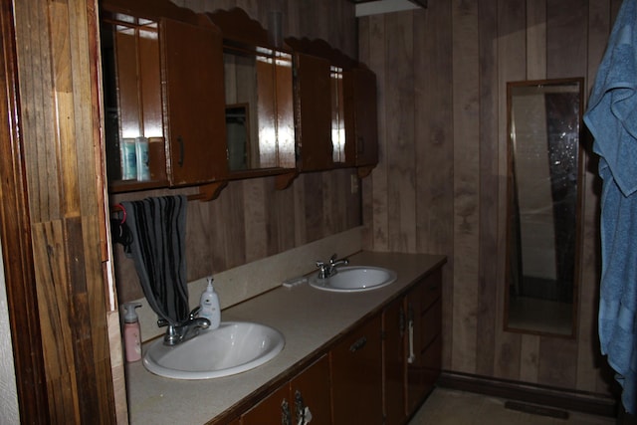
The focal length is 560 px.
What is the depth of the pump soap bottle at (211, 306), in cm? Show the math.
Endpoints: (210, 276), (210, 330)
Physical size ≈ 18.8 cm
Apparent size = 330 - 276 = 54 px
Depth = focal length · physical size / apparent size = 560 · 18.8 / 54 = 195.0 cm
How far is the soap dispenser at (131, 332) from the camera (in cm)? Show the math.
Endpoints: (131, 302), (132, 362)
Physical size ≈ 19.1 cm
Apparent size = √((132 - 131)² + (362 - 302)²) = 60 px
Depth = focal length · physical size / apparent size = 560 · 19.1 / 60 = 178.3 cm
